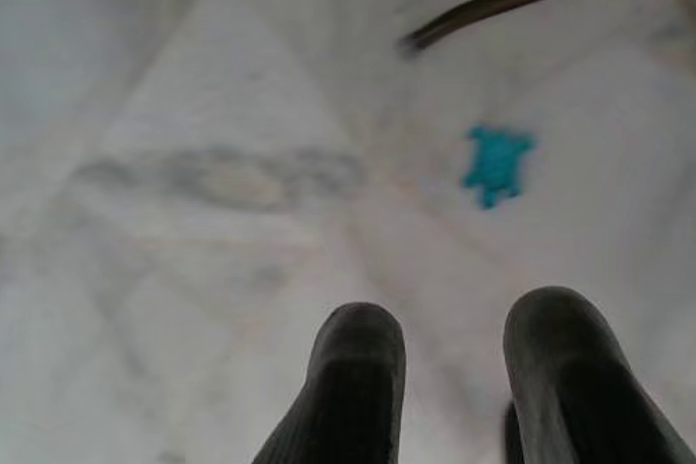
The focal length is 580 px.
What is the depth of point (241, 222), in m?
0.723
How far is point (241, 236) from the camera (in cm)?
72.0
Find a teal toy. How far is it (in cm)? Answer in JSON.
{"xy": [494, 173], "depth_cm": 65.5}
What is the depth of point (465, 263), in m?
0.670
